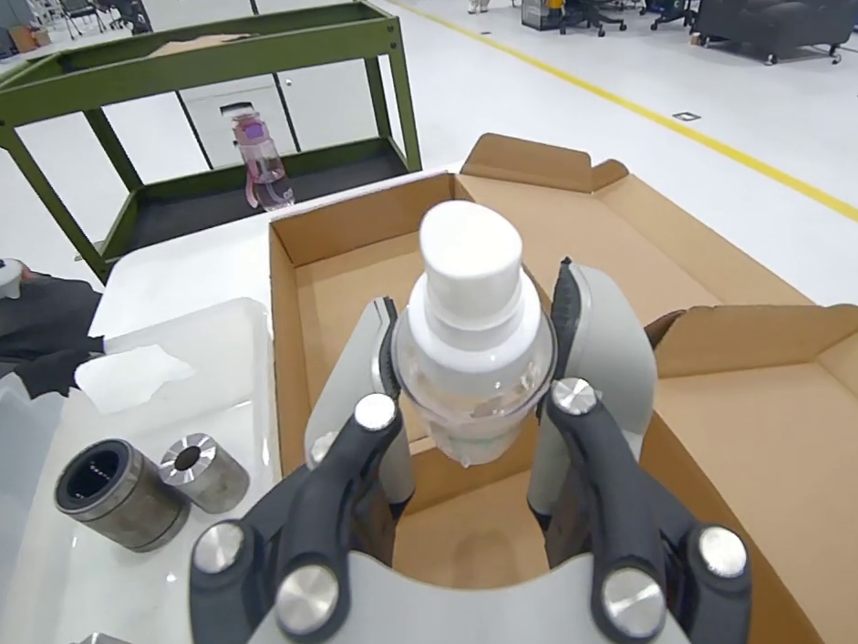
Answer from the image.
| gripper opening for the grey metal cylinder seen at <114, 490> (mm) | 55 |
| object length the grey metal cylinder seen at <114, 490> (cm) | 8.3 |
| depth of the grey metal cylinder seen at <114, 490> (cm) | 25.7 |
